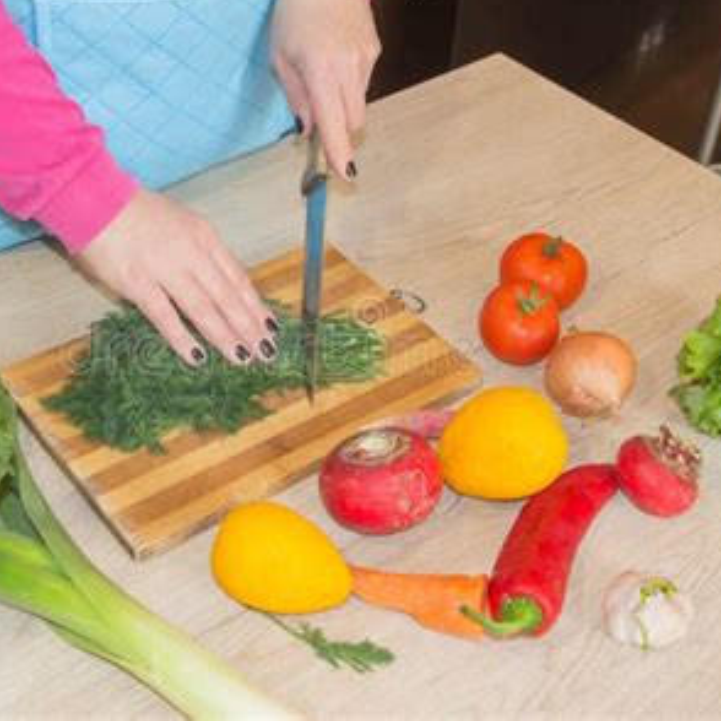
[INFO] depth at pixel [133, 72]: 1.29 m
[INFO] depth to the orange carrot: 1.10 m
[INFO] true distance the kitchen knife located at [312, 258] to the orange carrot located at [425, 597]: 0.25 m
